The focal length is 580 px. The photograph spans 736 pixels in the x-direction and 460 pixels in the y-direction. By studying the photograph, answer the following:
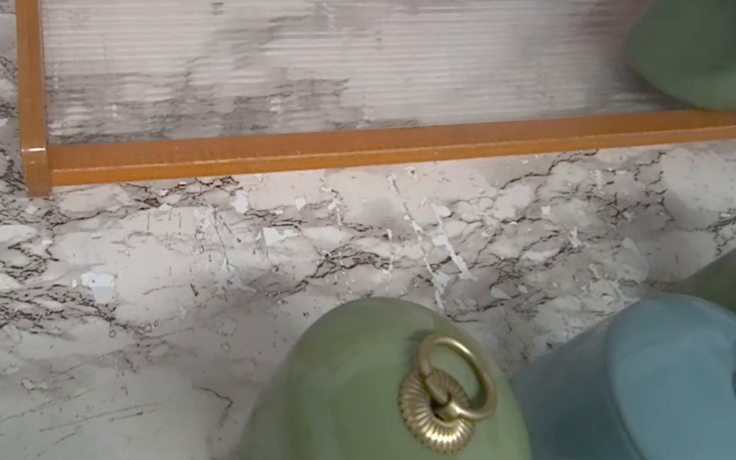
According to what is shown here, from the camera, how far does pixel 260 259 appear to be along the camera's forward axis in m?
0.27

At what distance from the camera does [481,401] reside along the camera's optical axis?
18.0cm

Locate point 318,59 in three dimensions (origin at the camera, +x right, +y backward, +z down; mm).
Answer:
(-31, -355, -96)

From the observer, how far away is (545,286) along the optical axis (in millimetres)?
332

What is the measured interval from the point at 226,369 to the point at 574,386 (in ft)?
0.42

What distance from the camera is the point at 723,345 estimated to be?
8.92 inches

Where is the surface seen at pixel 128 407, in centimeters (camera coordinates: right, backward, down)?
(-9.4, -21.7, 6.7)

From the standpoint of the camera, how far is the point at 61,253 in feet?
0.77

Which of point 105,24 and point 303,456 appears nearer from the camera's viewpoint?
point 303,456

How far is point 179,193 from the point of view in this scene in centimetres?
27.5

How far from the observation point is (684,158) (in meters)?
0.42

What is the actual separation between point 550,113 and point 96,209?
0.27 metres

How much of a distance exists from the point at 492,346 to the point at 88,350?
0.19 meters

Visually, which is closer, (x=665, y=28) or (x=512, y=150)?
(x=512, y=150)

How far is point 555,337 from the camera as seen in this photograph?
0.32 metres

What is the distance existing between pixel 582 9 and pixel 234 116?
10.98 inches

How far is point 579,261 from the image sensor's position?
34.9cm

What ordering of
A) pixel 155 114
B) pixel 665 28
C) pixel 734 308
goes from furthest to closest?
pixel 665 28
pixel 734 308
pixel 155 114

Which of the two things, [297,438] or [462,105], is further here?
[462,105]

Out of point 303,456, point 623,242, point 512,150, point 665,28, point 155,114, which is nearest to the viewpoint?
point 303,456

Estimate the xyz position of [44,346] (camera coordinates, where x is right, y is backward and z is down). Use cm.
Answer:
(-13.1, -21.4, 4.6)

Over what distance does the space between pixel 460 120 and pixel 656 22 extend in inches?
5.13

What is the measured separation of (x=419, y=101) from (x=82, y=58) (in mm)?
198
